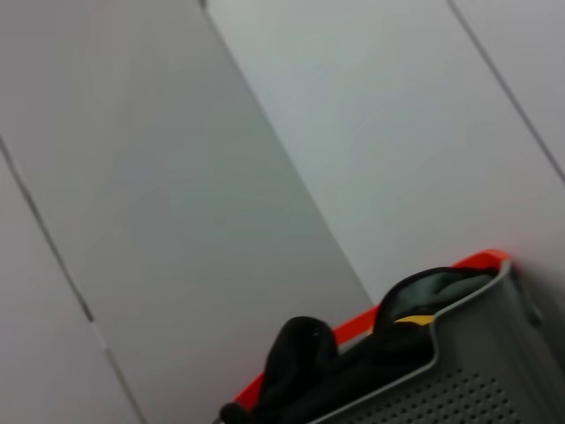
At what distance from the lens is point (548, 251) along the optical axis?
0.618 metres

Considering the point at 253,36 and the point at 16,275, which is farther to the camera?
the point at 253,36

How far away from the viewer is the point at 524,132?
59.0 cm

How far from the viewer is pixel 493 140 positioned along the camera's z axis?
61.9 cm

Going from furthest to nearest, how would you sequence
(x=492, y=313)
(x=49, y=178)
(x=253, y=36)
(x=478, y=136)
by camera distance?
(x=253, y=36), (x=49, y=178), (x=478, y=136), (x=492, y=313)

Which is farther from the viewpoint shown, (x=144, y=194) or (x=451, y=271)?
(x=144, y=194)

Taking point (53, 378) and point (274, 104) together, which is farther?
point (274, 104)

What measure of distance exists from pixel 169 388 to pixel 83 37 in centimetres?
52.8

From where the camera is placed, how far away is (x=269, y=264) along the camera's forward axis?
0.809 m

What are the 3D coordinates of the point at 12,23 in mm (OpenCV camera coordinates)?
(-400, -276, 782)

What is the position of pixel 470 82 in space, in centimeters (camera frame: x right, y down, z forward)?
(20.8, -15.0, 61.6)

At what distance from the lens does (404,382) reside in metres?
0.482

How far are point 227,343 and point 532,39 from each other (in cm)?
52.8

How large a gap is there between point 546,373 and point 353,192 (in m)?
0.391

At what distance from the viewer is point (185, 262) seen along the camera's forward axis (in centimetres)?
76.4

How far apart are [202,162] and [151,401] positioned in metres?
0.347

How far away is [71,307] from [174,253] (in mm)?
149

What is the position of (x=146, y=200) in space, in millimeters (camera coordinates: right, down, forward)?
(-205, -18, 771)

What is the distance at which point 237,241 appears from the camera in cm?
80.2

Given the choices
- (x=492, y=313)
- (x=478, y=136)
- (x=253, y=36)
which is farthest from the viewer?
(x=253, y=36)

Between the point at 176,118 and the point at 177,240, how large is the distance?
194mm

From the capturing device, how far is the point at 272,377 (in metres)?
0.565

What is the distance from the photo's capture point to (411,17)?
25.12 inches
